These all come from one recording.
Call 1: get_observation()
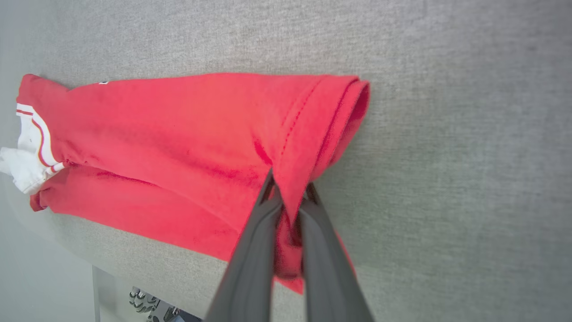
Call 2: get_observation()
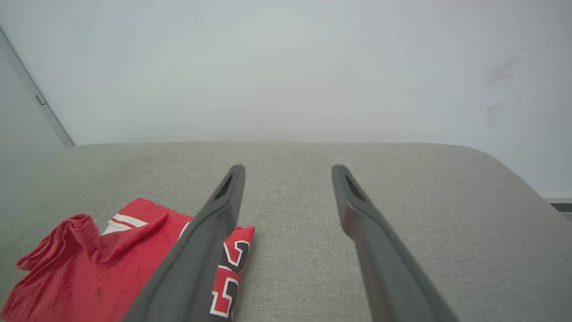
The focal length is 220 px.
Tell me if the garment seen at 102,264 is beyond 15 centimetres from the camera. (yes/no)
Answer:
yes
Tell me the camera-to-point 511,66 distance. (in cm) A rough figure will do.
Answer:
48 centimetres
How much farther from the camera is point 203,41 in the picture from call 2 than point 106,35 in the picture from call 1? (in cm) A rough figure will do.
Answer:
35 centimetres
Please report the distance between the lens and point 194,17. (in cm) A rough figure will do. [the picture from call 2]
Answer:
53 centimetres
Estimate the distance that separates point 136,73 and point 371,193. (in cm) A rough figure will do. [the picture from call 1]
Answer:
22 centimetres
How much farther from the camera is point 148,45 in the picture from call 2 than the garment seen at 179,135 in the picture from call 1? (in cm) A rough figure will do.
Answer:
41 centimetres
